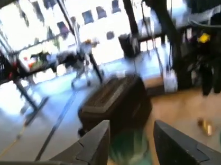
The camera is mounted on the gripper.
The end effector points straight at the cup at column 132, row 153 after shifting 3.1 cm to the right and 21.6 cm down.
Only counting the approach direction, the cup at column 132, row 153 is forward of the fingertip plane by 24.8 cm.
